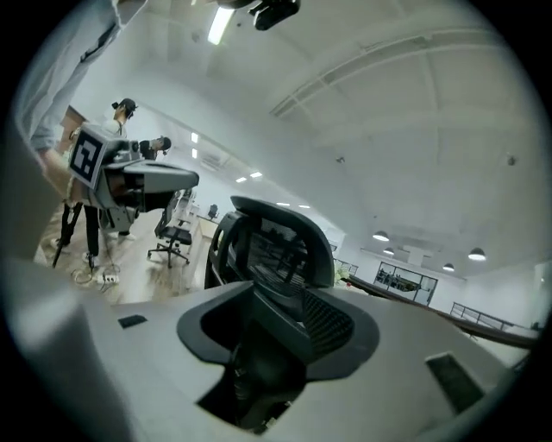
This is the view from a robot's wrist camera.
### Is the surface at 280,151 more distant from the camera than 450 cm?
No.

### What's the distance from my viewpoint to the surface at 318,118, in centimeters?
214.4 cm.

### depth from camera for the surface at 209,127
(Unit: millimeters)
2017 mm.

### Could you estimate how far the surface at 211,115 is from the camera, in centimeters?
193.6 cm.

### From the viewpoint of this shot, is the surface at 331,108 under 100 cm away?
No.

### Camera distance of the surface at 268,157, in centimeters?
266.0 cm.

